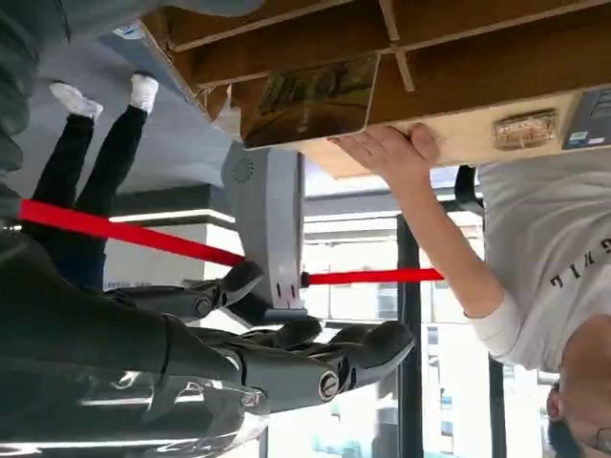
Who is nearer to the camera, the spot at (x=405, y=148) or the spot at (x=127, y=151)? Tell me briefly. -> The spot at (x=405, y=148), it seems.
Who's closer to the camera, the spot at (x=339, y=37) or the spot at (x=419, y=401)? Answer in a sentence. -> The spot at (x=339, y=37) is in front.
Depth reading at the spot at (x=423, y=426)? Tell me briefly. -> Approximately 339 cm.
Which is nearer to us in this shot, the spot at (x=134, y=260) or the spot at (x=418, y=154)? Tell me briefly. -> The spot at (x=418, y=154).
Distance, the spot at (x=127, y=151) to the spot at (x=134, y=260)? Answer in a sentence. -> The distance is about 207 cm.
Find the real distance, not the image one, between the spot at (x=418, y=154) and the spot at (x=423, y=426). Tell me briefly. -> 341 cm or so.
